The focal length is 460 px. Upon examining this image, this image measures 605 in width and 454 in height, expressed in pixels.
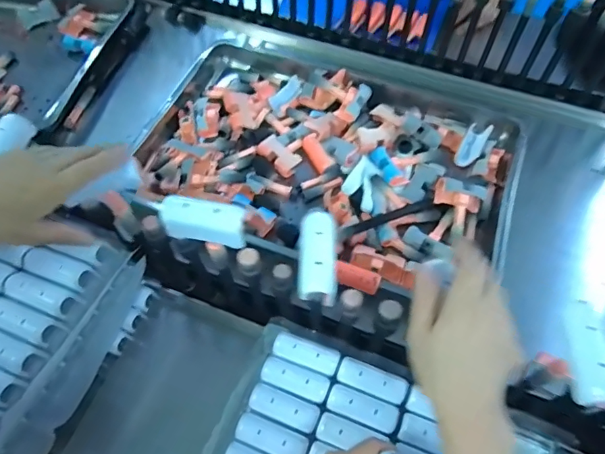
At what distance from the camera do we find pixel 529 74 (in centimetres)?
84.7

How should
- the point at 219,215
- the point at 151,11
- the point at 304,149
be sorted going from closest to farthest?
the point at 219,215 < the point at 304,149 < the point at 151,11

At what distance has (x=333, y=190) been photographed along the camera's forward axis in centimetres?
72.7

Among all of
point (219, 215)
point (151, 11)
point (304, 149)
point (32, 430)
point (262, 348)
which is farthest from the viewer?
point (151, 11)

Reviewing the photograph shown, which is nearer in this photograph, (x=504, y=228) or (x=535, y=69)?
(x=504, y=228)

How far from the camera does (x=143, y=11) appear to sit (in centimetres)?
96.4

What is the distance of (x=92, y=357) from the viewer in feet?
1.700

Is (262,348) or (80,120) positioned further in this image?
(80,120)

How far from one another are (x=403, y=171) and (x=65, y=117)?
58.6 centimetres

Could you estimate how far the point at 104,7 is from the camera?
1.004 m

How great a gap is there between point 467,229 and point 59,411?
1.906 ft

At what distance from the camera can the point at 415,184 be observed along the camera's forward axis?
2.396ft

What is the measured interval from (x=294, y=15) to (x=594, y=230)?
2.833 feet

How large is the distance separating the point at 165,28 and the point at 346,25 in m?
0.414

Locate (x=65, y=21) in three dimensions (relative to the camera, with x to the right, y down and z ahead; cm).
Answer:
(-48.0, -41.7, 94.2)

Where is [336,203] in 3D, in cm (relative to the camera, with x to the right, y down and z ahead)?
(5.2, -3.7, 71.0)

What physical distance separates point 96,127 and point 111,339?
1.710 feet

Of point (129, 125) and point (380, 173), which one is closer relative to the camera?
point (380, 173)

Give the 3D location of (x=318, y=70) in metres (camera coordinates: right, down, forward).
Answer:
(0.029, -0.281, 0.836)

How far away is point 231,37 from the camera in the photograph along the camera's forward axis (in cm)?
105.4

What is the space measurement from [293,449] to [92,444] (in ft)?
1.036

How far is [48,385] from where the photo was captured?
0.493m

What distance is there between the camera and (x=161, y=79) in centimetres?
106.9
